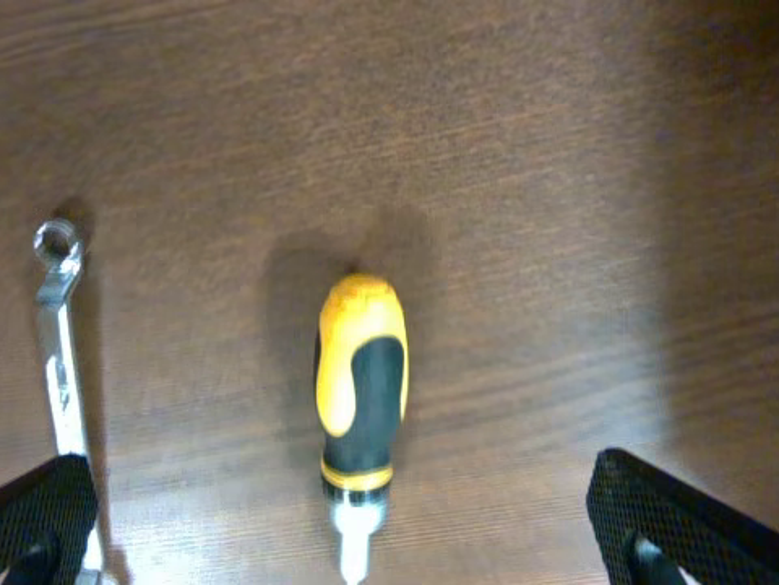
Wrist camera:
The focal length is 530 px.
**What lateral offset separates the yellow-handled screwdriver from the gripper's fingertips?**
6 mm right

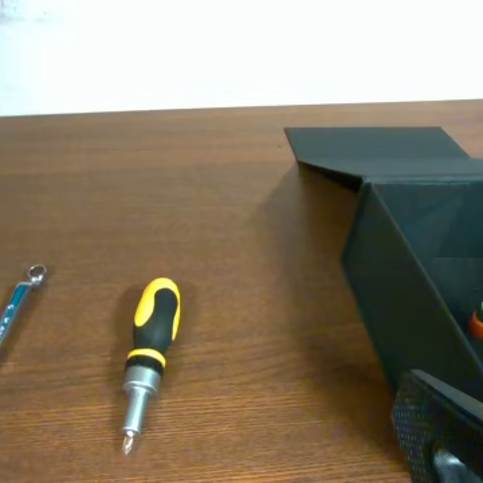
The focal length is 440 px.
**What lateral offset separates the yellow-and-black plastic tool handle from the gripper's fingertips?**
22 mm left

